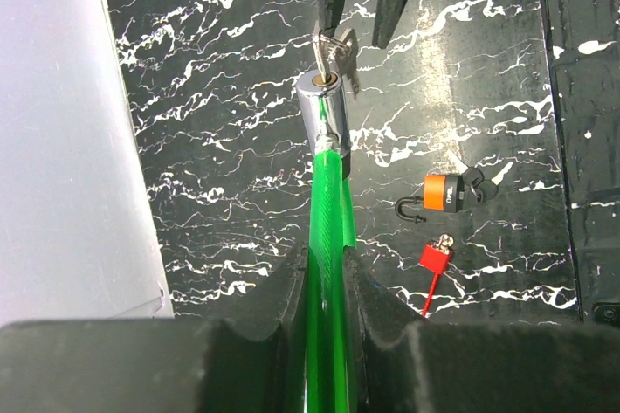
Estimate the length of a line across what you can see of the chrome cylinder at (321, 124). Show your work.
Real span ≈ 1.9 cm
Edge pixels: (306, 127), (346, 121)
Apparent span = √((346 − 306)² + (127 − 121)²) = 40 px
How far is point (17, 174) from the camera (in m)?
0.582
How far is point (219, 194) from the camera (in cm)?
65.8
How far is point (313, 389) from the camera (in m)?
0.106
